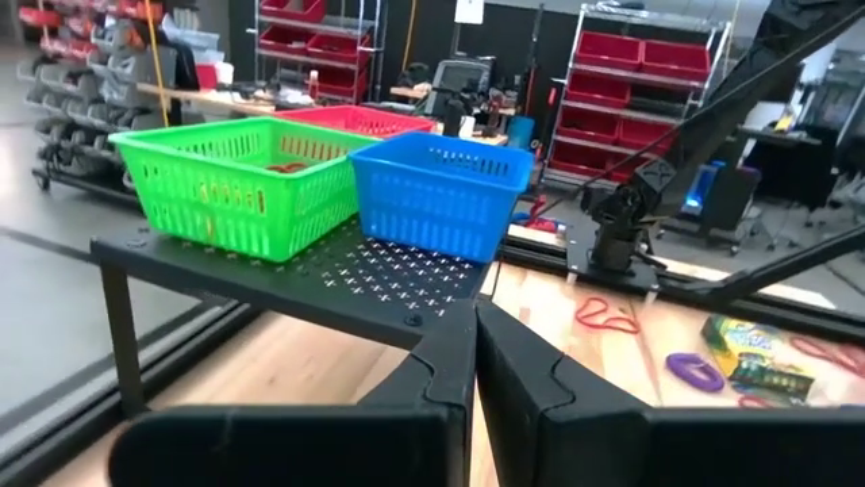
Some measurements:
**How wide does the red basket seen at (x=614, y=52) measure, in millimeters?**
291 millimeters

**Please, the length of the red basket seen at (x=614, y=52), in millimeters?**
561 millimeters

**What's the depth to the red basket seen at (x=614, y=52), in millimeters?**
3896 millimeters

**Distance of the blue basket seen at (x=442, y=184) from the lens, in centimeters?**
26.2 centimeters

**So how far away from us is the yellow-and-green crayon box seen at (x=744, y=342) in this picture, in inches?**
18.7 inches

